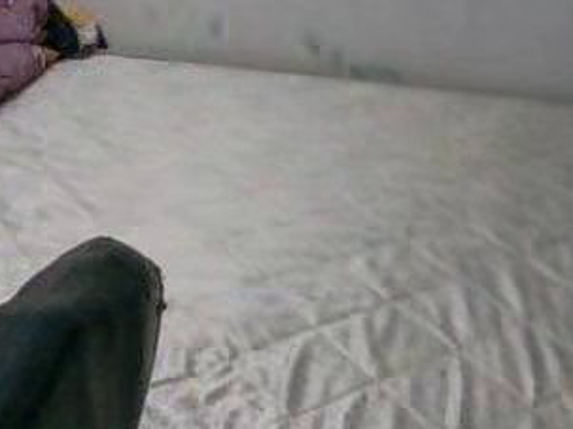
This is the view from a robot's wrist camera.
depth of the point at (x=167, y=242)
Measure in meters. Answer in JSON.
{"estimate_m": 0.896}
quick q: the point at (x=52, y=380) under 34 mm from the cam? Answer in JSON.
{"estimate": false}
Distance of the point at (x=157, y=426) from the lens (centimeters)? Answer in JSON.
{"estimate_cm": 63.9}
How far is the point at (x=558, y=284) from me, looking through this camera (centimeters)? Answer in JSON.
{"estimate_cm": 82.3}
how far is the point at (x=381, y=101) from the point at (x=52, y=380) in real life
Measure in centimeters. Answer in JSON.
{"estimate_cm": 126.5}
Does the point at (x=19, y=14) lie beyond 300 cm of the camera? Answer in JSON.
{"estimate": false}
